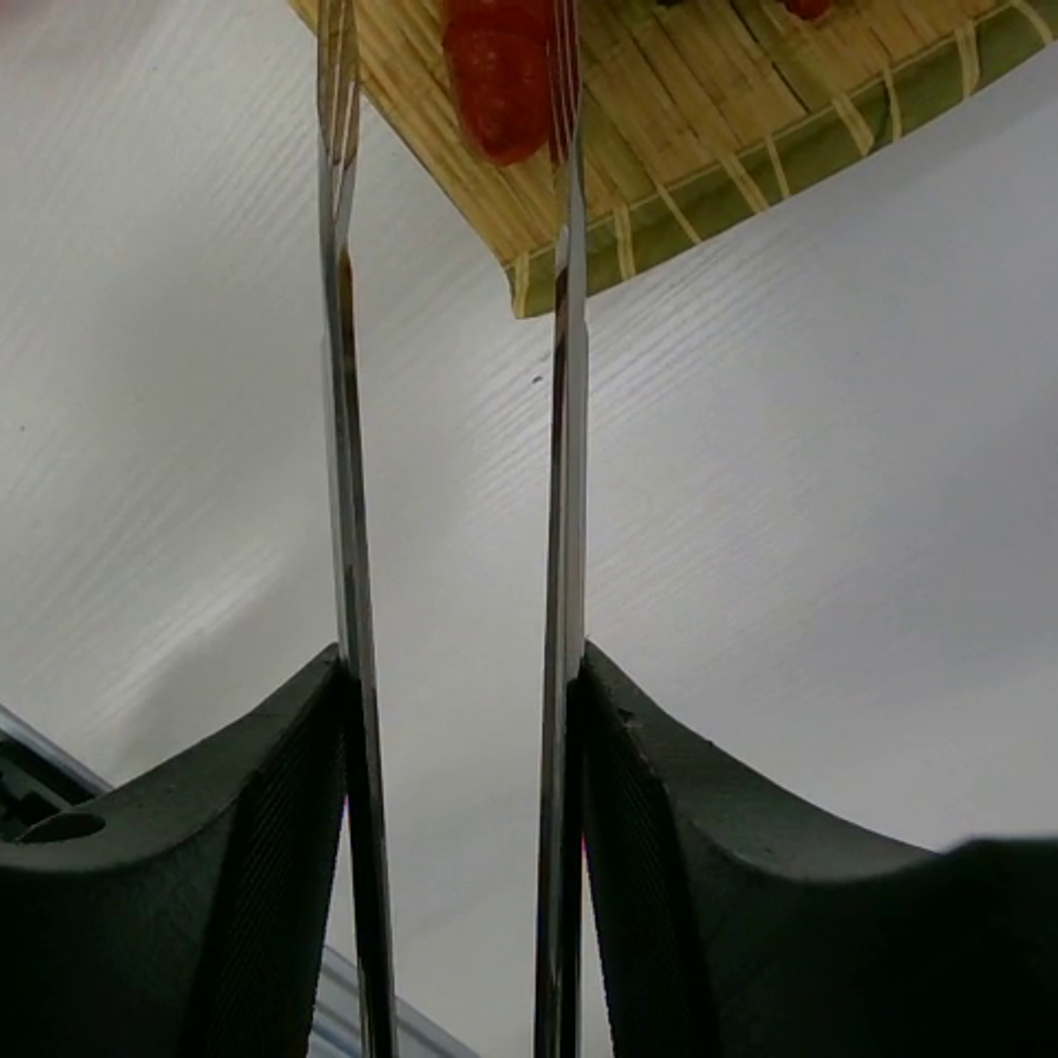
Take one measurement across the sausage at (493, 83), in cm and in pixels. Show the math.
Actual span ~ 2.3 cm
Opposite edges: (450, 83), (552, 83)
Span in pixels = 552 - 450 = 102 px
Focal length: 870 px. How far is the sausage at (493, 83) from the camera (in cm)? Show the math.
Distance = focal length * actual span / span in pixels = 870 * 2.3 / 102 = 19.6 cm
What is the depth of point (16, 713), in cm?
39.4
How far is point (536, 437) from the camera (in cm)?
28.5
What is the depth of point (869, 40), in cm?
19.6
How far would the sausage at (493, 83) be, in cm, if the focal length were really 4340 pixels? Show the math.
Distance = focal length * actual span / span in pixels = 4340 * 2.3 / 102 = 97.9 cm
